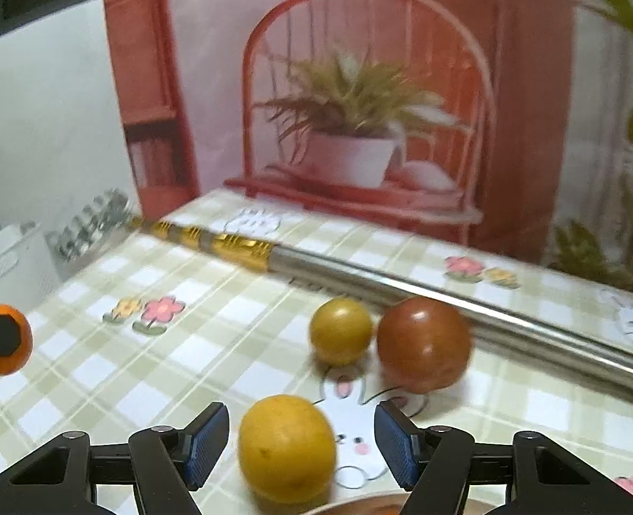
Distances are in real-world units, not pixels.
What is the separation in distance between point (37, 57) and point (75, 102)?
0.232 meters

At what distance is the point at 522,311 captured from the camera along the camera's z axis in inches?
13.55

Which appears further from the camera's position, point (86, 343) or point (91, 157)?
point (91, 157)

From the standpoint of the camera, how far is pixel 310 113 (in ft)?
2.130

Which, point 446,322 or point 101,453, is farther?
point 446,322

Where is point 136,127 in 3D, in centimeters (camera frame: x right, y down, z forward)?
(-38.8, -29.5, 79.9)

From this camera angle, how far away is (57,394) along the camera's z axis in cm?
27.9

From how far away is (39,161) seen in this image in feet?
3.681

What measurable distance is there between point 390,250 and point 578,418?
0.888ft

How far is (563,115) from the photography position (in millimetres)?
481

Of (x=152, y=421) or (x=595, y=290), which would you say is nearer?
(x=152, y=421)

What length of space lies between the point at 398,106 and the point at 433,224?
20.3cm

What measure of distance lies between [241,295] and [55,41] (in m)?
1.213

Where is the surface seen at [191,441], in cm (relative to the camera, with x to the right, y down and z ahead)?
(-3.1, 4.5, 9.0)

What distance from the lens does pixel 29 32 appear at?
3.030ft

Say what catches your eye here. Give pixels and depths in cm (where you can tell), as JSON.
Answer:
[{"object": "held orange fruit", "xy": [8, 364]}, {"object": "white laundry basket", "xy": [11, 272], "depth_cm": 90.4}, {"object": "yellow-green fruit", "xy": [340, 330], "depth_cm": 27.8}, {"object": "yellow fruit", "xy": [287, 448], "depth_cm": 18.3}]

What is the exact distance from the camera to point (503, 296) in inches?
14.38

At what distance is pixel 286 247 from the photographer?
1.309ft
